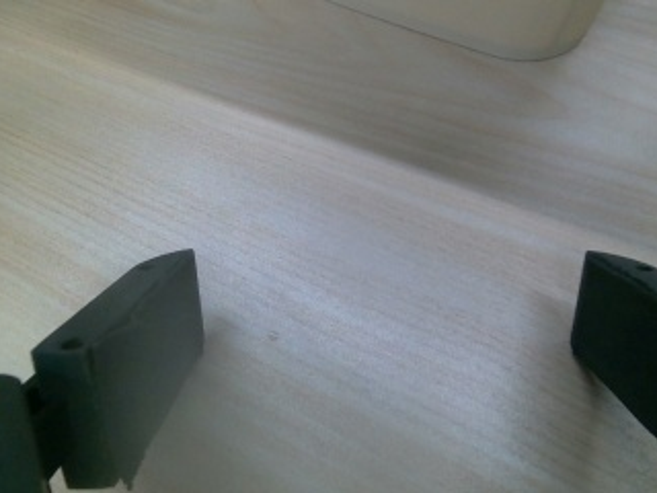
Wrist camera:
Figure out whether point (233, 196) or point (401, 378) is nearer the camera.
point (401, 378)
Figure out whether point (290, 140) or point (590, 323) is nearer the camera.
point (590, 323)
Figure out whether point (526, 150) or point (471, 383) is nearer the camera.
point (471, 383)
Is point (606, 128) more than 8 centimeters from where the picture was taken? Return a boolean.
true
